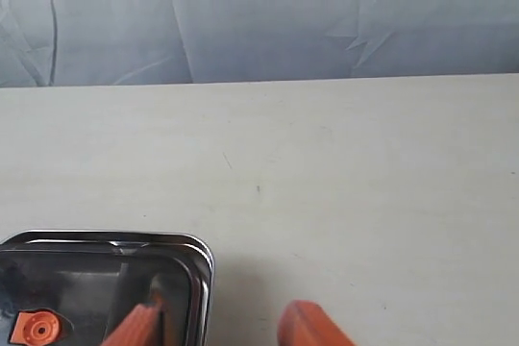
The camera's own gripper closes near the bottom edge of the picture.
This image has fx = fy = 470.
Horizontally, the lid is offset from the gripper to the left.
The along-axis distance from the fingertips to the lid works out to 26.0 centimeters.
